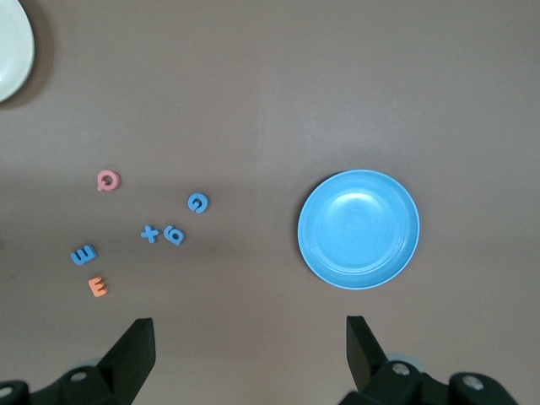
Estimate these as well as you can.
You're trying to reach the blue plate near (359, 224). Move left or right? right
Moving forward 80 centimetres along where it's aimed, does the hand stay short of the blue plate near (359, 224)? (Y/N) N
